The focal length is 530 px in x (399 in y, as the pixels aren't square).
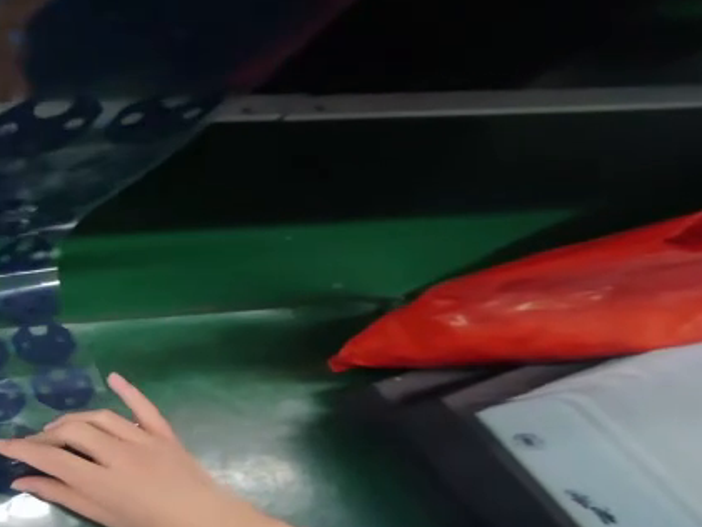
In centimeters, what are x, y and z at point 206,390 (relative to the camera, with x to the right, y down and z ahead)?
(-7.7, 12.1, 44.9)

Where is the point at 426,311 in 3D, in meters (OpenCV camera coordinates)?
(0.047, 0.039, 0.441)

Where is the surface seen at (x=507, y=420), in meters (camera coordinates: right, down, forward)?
(0.096, 0.134, 0.465)

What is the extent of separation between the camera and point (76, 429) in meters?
0.306

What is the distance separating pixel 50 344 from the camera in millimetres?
385

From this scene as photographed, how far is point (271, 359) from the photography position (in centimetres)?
50.7

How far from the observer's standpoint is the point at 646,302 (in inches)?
19.92

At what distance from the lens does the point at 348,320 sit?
1.895ft

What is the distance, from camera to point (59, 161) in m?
0.257

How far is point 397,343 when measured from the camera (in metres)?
0.496

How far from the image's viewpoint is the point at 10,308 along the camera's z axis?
0.384m

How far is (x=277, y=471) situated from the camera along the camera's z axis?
436 millimetres
